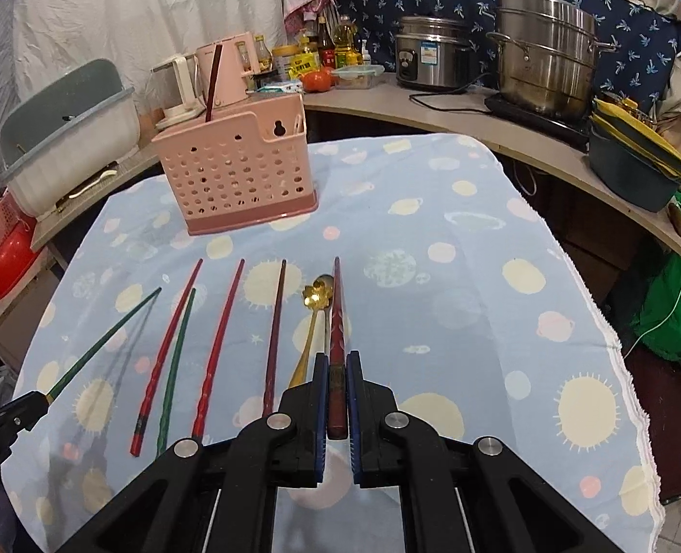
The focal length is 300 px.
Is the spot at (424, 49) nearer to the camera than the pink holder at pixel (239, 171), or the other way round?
pink holder at pixel (239, 171)
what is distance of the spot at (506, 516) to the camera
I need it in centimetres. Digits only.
3.7
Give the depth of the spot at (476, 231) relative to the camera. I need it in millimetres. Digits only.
309
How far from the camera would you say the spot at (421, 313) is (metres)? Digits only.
0.252
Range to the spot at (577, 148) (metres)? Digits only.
0.497
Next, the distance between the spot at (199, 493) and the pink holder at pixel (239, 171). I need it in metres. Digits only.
0.337
